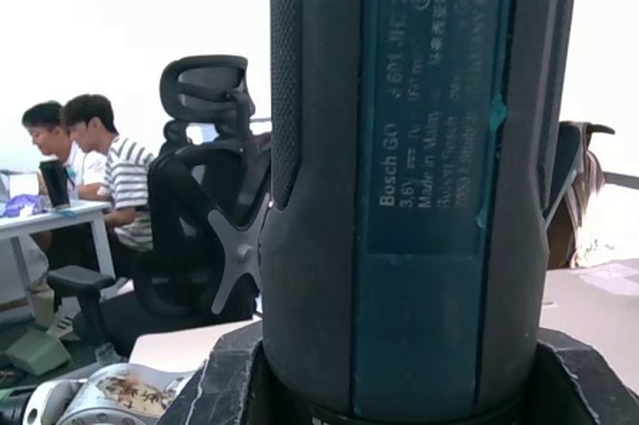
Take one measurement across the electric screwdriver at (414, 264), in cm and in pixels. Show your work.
Actual size ~ 3.5 cm
Endpoints: (261, 260), (543, 268)
Size in the image = sqrt((543 - 261)**2 + (268 - 260)**2) = 282 px
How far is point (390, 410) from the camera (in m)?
0.067
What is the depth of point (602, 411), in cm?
6.3
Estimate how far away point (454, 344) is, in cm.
6.5
